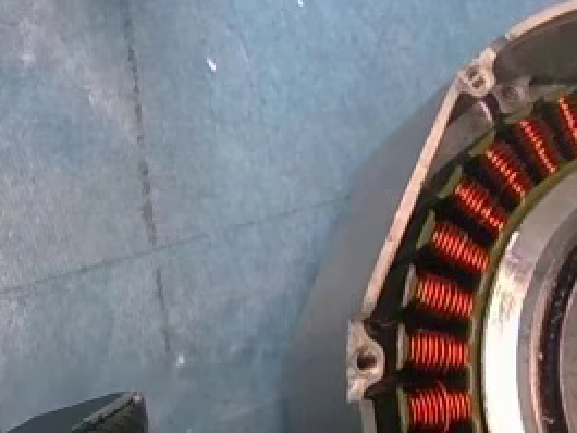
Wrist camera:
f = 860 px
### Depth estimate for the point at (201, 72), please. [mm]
124 millimetres, roughly.

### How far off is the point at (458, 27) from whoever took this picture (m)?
Estimated at 0.142 metres.

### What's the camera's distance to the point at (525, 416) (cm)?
Somewhere near 9.9 centimetres.

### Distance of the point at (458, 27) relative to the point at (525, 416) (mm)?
It's about 69 millimetres.

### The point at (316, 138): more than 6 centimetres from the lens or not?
Yes

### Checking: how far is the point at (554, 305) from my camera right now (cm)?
About 10.4 centimetres from the camera.

